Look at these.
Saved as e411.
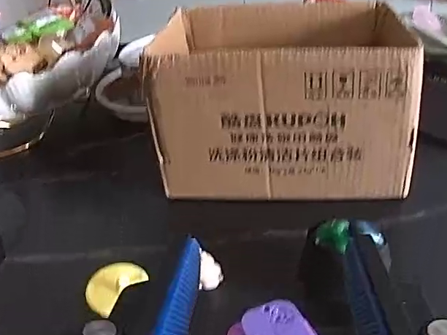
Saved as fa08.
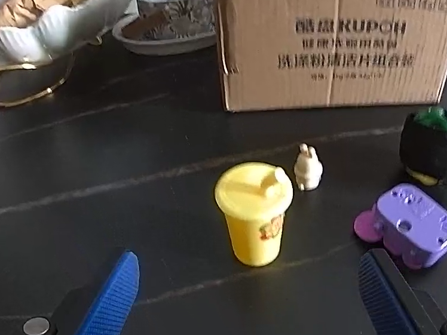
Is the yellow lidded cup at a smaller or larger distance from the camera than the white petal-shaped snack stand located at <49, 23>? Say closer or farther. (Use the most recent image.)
closer

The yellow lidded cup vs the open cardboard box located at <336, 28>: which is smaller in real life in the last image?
yellow lidded cup

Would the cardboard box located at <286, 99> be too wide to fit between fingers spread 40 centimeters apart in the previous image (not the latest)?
no

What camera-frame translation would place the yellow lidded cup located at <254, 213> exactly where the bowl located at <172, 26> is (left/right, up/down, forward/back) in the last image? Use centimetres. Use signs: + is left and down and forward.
[10.7, -21.2, 29.2]

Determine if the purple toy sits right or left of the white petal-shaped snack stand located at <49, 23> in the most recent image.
right

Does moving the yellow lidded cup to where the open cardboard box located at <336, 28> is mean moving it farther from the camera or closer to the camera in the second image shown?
farther

